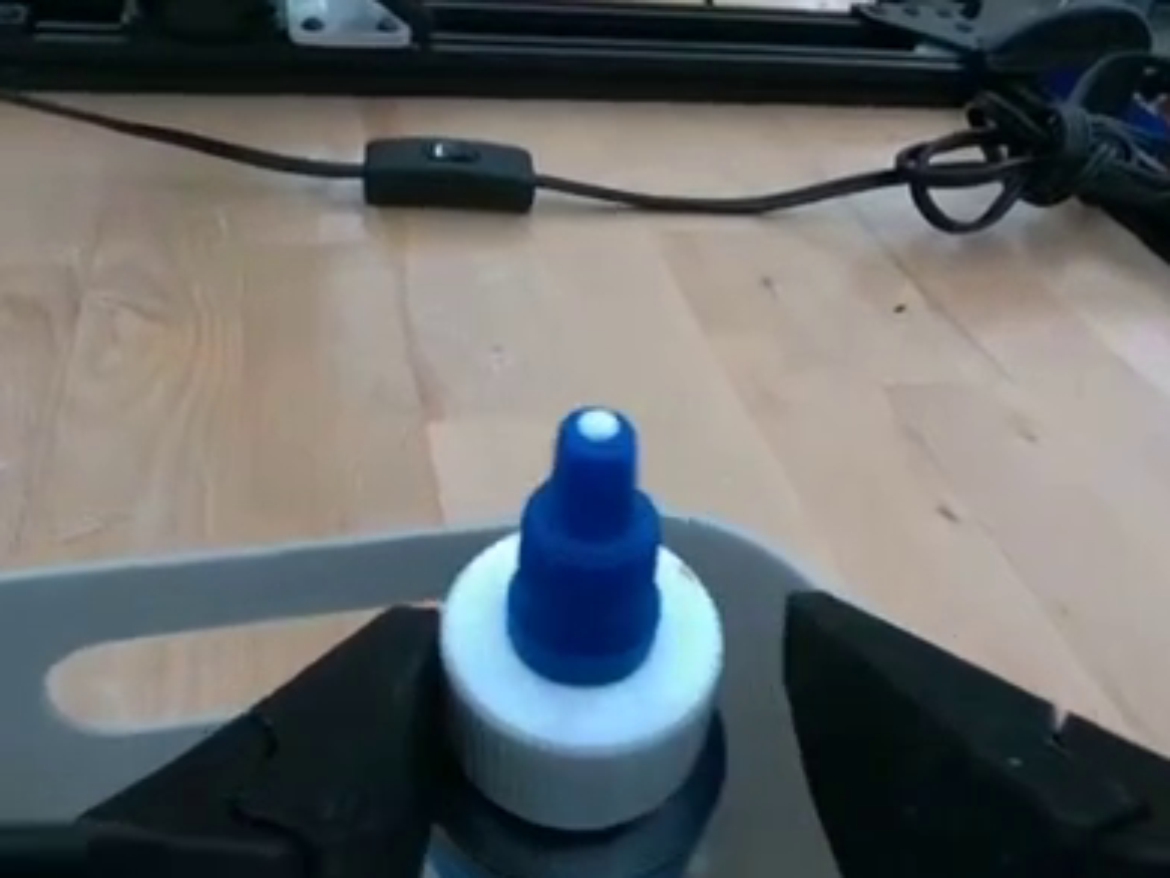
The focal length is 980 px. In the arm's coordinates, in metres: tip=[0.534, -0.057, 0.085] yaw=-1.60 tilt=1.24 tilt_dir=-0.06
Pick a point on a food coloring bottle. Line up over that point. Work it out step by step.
Food coloring bottle: at (581, 623)
Spot straight below the gripper: (620, 628)
Gap right in the picture ≈ -0.007 m
Gap up in the picture ≈ -0.014 m
Picture right, in the arm's axes = (cos(yaw), sin(yaw)) = (cos(-1.60), sin(-1.60)) = (-0.029, -1.000)
Picture up, in the arm's axes = (-sin(yaw), cos(yaw)) = (1.000, -0.029)
Move = gap right × picture right + gap up × picture up = -0.007 × (-0.029, -1.000) + (-0.014) × (1.000, -0.029) = (-0.014, 0.007) m
Target = tip + move = (0.534, -0.057) + (-0.014, 0.007) = (0.520, -0.050) m
Distance to move = √((-0.014)² + 0.007²) = 0.016 m
Lined up before the move (within 0.02 m)? 0.016 < 0.02, so yes
